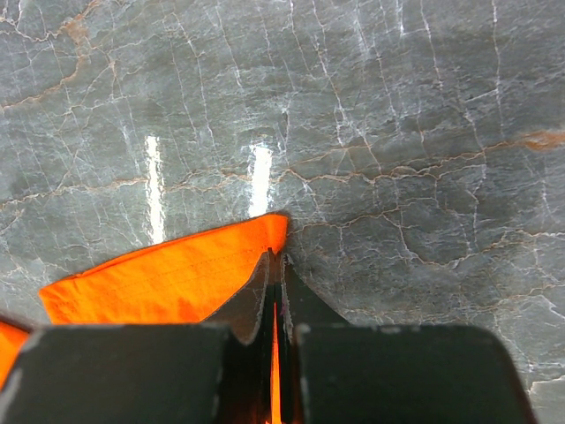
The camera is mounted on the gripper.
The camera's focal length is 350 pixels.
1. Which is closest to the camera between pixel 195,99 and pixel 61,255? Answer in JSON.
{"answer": "pixel 195,99"}
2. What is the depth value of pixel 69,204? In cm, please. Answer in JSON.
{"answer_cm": 18}
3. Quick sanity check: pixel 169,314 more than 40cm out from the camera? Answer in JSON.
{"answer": false}
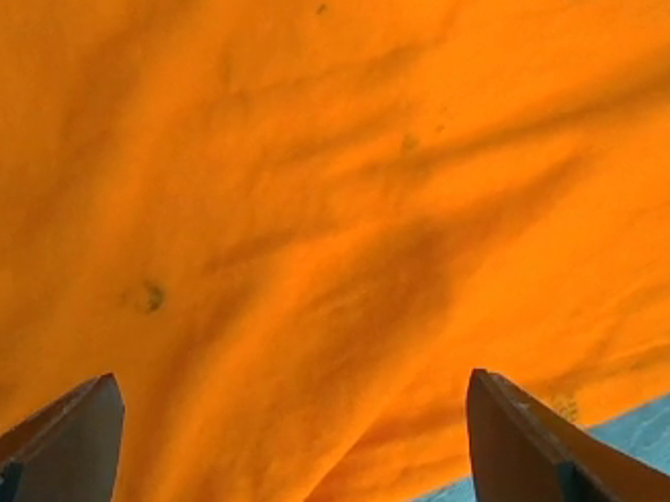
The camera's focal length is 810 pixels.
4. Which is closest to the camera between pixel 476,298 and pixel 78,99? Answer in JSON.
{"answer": "pixel 78,99"}
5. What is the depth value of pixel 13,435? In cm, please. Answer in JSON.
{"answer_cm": 11}
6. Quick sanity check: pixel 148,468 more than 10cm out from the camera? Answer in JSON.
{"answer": true}
